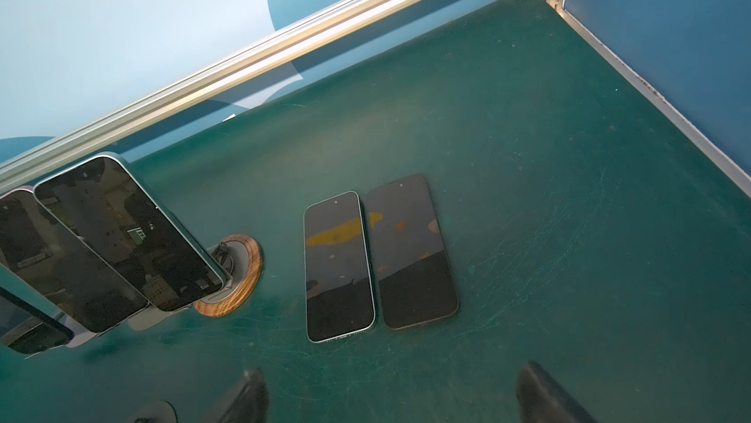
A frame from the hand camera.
<question>What distance lies between the dark phone at (95, 196) and the tips of the gripper? [mm] Answer in JSON.</question>
<answer>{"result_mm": 280}</answer>
